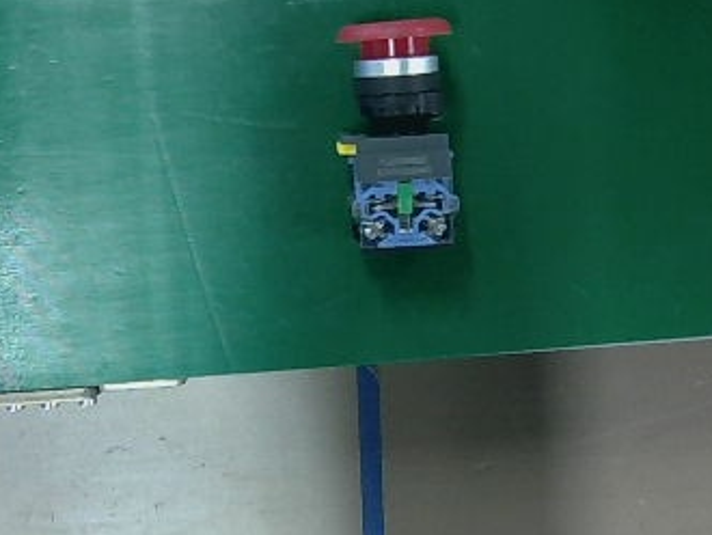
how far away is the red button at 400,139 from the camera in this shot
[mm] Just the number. 361
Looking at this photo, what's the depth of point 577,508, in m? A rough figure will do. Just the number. 0.47
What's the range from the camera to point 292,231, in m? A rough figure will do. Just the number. 0.38
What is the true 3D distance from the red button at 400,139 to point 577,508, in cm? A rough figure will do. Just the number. 21
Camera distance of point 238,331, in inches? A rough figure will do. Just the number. 15
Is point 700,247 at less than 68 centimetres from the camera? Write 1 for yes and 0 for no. 1
